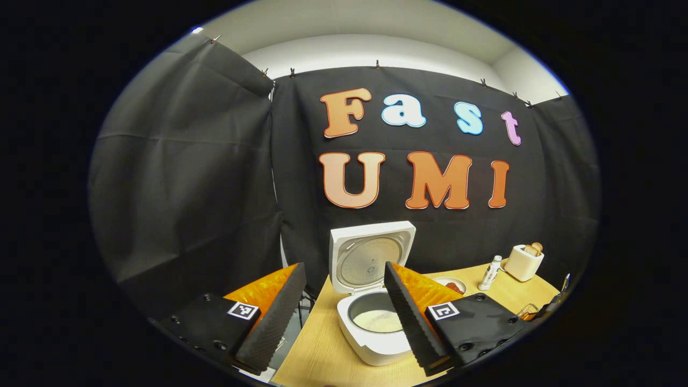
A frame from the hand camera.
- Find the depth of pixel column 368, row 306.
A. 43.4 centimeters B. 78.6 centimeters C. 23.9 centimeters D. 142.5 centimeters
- A
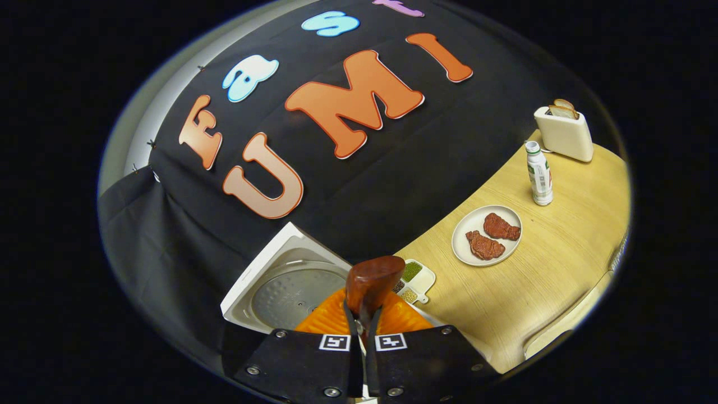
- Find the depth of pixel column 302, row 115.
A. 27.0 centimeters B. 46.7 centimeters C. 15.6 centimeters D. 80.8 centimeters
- B
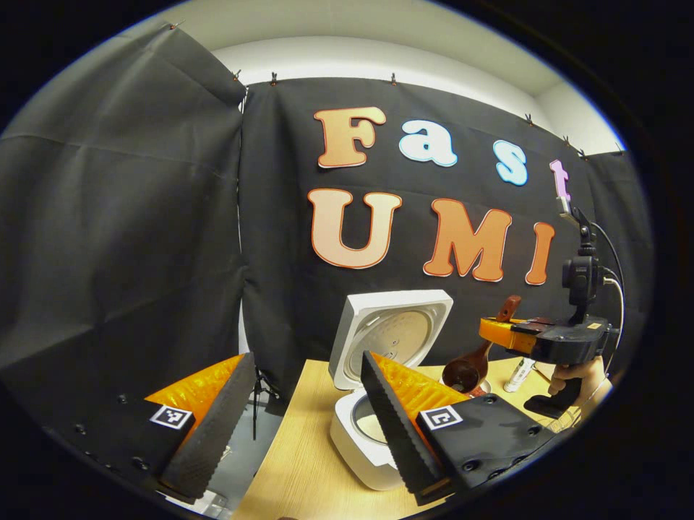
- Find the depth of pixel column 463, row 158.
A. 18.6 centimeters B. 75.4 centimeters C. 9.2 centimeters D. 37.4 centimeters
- B
